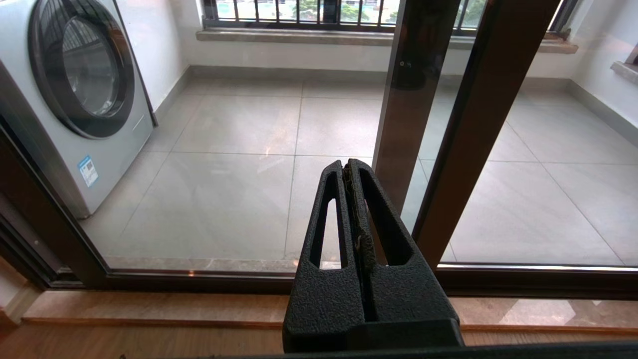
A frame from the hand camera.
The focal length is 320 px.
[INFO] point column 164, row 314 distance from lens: 88.8 centimeters
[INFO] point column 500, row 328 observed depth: 96.9 centimeters
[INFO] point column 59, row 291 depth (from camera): 94.2 centimeters
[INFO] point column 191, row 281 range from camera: 91.2 centimeters
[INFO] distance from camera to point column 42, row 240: 89.4 centimeters
